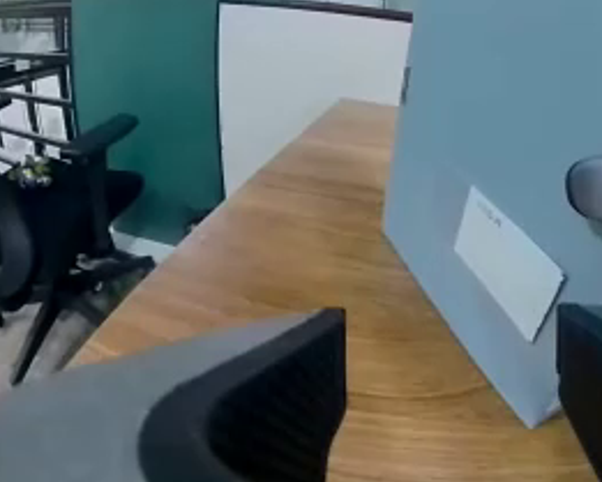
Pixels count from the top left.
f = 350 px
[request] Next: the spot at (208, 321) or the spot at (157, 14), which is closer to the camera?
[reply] The spot at (208, 321)
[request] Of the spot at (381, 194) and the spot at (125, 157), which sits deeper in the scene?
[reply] The spot at (125, 157)
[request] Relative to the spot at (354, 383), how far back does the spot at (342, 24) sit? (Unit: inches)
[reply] 19.4in
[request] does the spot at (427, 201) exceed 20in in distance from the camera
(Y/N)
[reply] N
